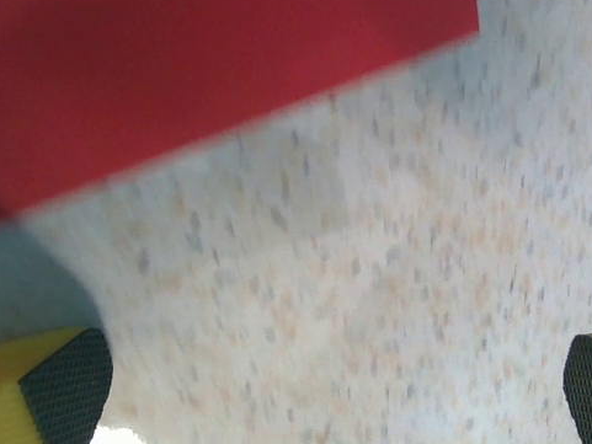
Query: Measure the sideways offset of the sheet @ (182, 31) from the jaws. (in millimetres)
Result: 28 mm to the left
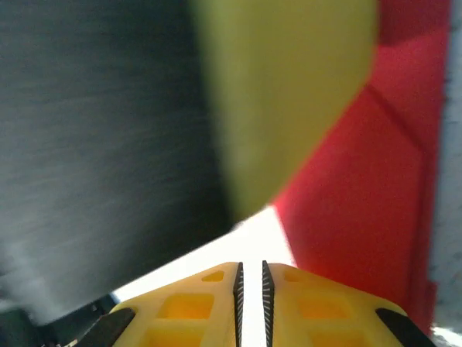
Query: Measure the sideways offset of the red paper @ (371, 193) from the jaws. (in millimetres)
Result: 30 mm to the right
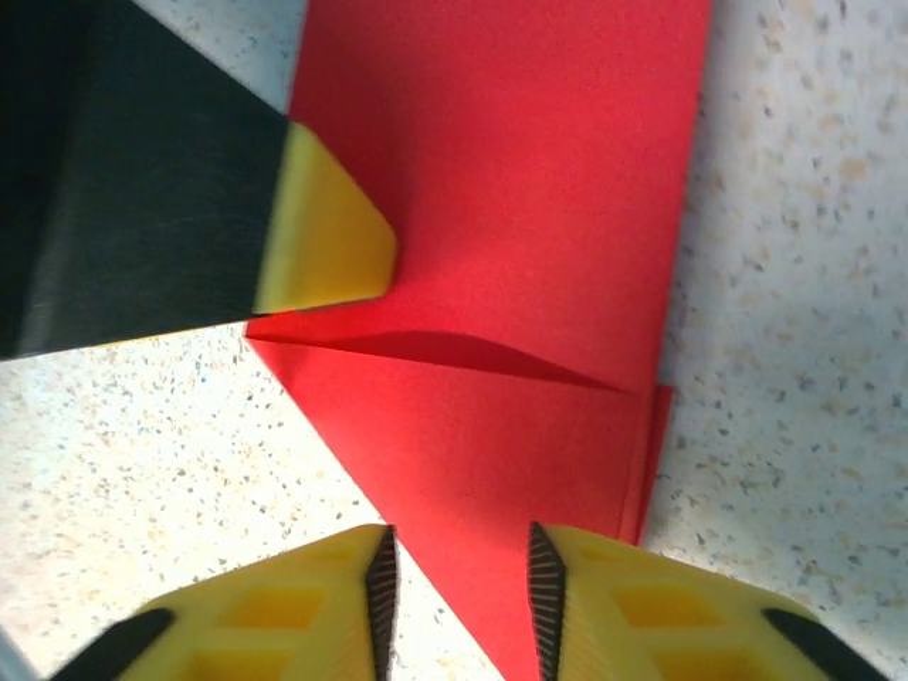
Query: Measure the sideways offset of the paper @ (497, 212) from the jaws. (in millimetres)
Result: 9 mm to the right
